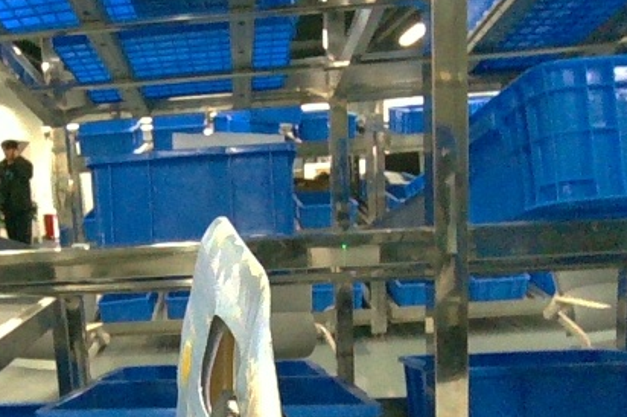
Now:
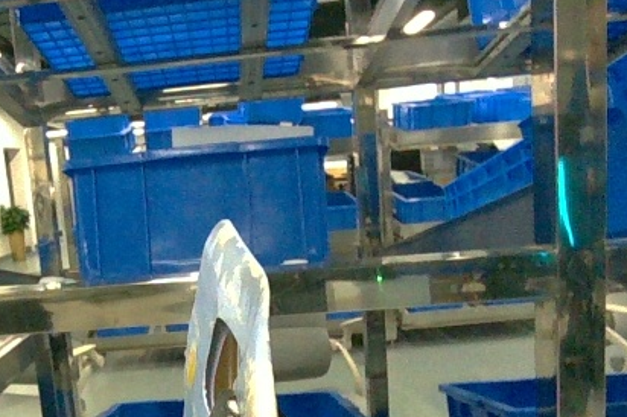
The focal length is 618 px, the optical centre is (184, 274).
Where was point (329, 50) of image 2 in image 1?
[310, 70]
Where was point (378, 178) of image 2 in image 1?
[347, 178]
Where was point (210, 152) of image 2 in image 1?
[202, 154]
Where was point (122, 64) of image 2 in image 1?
[134, 79]
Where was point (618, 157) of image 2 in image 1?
[498, 166]
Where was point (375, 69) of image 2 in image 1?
[345, 86]
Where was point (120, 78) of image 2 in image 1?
[133, 89]
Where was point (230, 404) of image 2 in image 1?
on the gripper
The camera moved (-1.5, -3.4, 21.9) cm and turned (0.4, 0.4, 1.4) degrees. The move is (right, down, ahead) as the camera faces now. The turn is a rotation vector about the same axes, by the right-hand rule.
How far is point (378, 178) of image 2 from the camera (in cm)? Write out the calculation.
Same point in image 1: (347, 178)
Lens distortion: small
Corrected for the turn = (347, 178) rotated by (-0.4, -0.4, -1.4) degrees = (340, 179)
Shift in x = 340 - 378 = -38 px
Pixels from centre = 340 - 184 = 156 px
Depth = (focal length · move right - pixels from centre · move ahead) / shift = (618 · (-1.5) - 156 · 21.9) / (-38) = (-927 - 3416.4) / (-38) = -4343.4 / (-38) = 114.3 cm
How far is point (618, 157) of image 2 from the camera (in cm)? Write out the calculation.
Same point in image 1: (498, 166)
Lens distortion: small
Corrected for the turn = (498, 166) rotated by (-0.4, -0.4, -1.4) degrees = (490, 163)
Shift in x = 490 - 618 = -128 px
Pixels from centre = 490 - 184 = 306 px
Depth = (focal length · move right - pixels from centre · move ahead) / shift = (618 · (-1.5) - 306 · 21.9) / (-128) = (-927 - 6701.4) / (-128) = -7628.4 / (-128) = 59.6 cm
